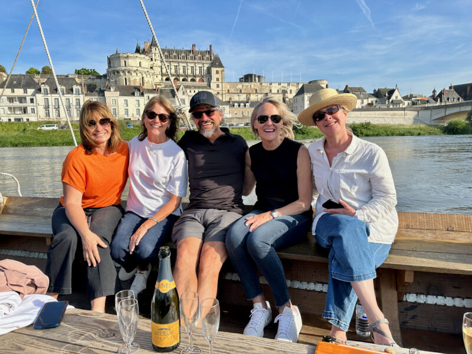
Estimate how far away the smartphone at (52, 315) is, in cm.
124.5
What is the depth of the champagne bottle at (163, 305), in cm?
112.0
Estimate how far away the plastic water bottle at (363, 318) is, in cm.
187.4
